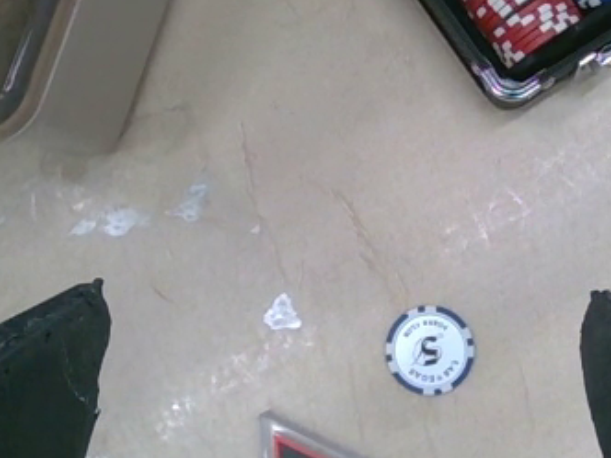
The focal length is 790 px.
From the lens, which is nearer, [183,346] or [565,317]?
[565,317]

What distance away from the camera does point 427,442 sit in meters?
0.359

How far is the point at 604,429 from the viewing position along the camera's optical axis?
0.128m

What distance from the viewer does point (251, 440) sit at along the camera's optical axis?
14.66 inches

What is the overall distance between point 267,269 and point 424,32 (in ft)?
0.447

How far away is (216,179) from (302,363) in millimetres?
96

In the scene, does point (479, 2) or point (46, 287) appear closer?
point (479, 2)

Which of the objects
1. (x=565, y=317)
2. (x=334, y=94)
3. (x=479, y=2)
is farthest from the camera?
(x=334, y=94)

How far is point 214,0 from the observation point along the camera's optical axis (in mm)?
394

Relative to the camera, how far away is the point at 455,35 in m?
0.344

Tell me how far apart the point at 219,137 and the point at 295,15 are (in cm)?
7.0

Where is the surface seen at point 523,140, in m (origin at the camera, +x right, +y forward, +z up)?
(0.103, 0.362, 0.041)

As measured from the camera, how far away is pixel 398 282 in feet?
1.204

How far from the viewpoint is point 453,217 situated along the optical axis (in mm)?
365

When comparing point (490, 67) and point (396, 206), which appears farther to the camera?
point (396, 206)

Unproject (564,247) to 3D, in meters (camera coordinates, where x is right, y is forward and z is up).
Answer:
(0.119, 0.355, -0.009)

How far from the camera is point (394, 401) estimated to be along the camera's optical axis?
363 mm

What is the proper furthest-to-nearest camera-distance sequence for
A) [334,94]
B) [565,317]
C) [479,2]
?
[334,94] → [565,317] → [479,2]

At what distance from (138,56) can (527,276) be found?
0.680 feet

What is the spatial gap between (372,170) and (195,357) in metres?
0.120

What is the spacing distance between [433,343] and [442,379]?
0.66 inches

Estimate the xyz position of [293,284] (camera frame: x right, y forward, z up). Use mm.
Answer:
(-4, 375, -25)

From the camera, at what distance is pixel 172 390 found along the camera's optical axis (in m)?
0.381
